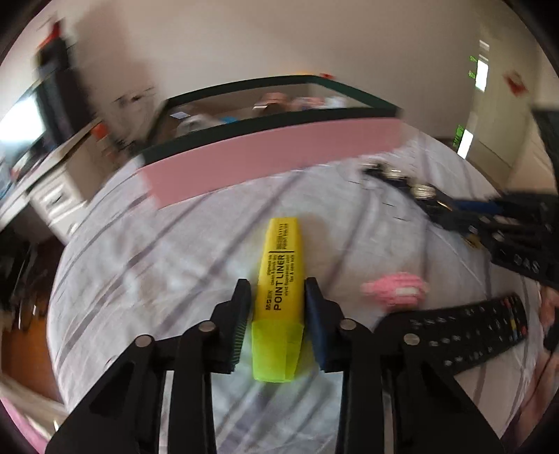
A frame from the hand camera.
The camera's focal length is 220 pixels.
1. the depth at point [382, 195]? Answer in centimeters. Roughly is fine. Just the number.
17
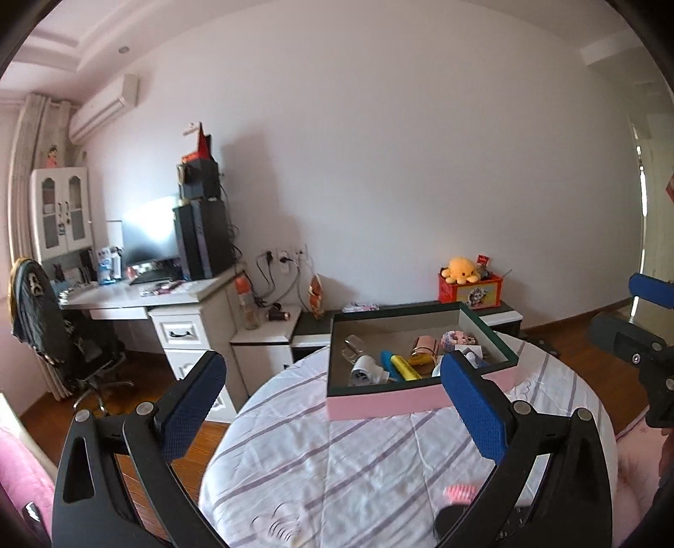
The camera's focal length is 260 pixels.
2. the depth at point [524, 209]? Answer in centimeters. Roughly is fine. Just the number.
127
